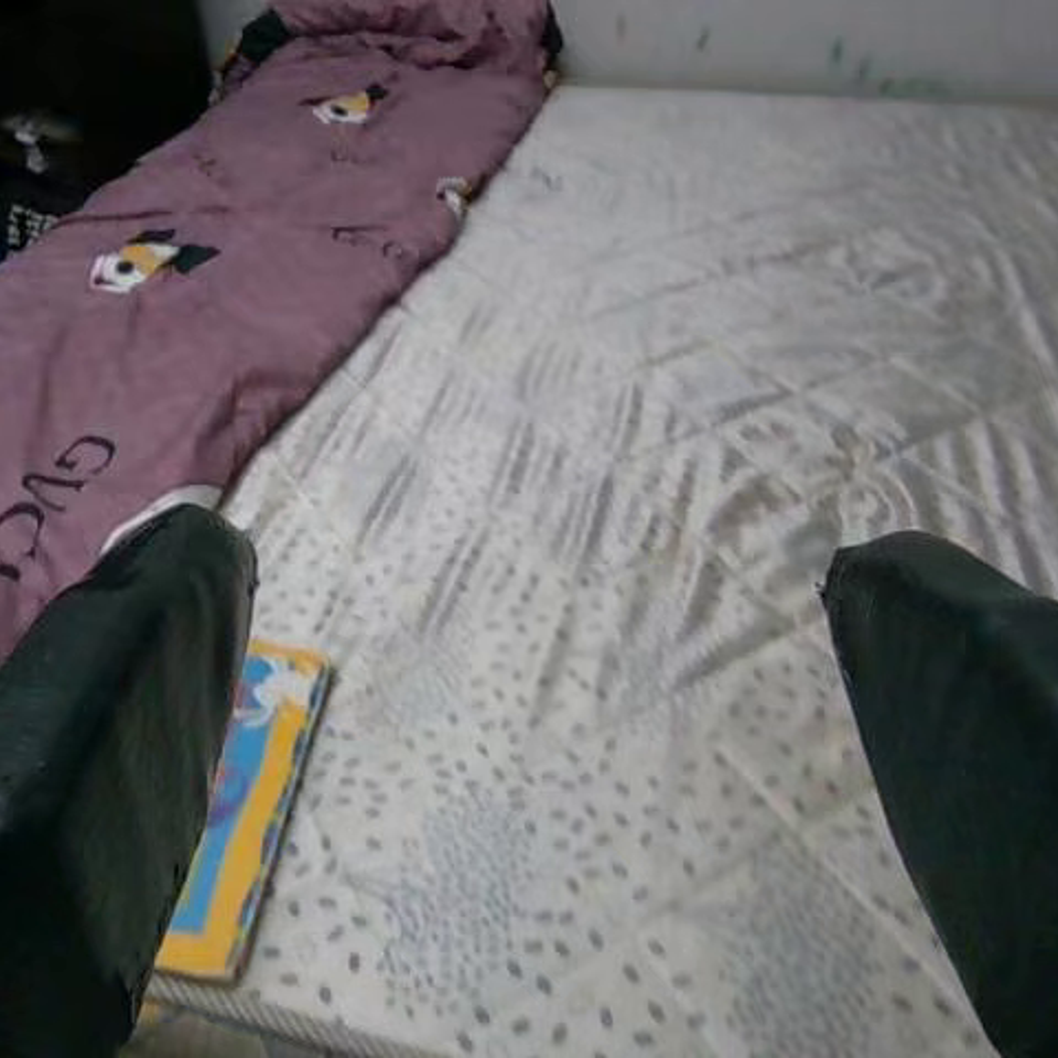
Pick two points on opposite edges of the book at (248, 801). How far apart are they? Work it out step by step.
True size ~ 18.4 cm
Edges: (197, 977), (293, 649)
Apparent size = sqrt((293 - 197)**2 + (977 - 649)**2) = 342 px
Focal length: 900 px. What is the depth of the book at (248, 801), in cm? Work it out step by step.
Depth = focal length * true size / apparent size = 900 * 18.4 / 342 = 48.4 cm
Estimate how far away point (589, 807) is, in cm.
45.9
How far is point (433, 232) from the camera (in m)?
0.94
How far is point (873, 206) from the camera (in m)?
0.99
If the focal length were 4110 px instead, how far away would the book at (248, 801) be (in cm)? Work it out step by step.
Depth = focal length * true size / apparent size = 4110 * 18.4 / 342 = 221.1 cm
